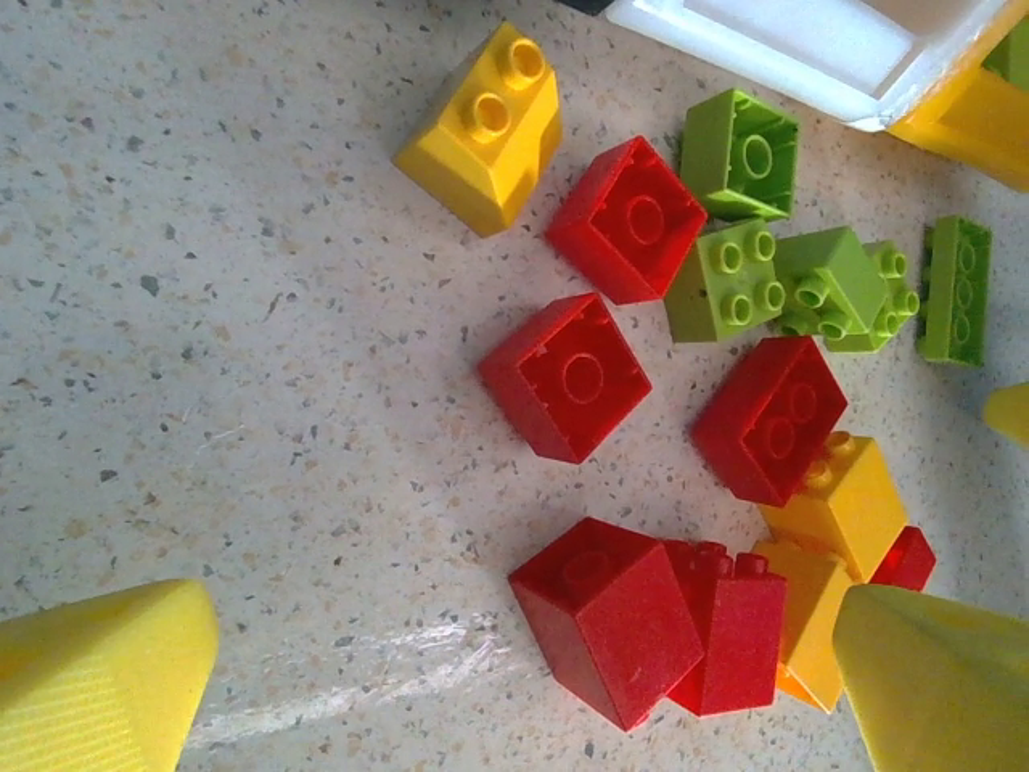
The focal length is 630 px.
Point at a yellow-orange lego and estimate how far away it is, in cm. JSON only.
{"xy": [479, 151], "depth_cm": 13.6}
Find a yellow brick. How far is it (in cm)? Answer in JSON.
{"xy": [809, 676], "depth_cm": 19.4}
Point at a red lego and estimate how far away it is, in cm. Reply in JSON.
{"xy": [627, 225], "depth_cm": 16.5}
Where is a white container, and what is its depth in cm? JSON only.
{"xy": [856, 60], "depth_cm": 18.9}
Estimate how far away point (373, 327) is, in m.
0.15
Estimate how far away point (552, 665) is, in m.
0.18
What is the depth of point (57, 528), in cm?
12.2
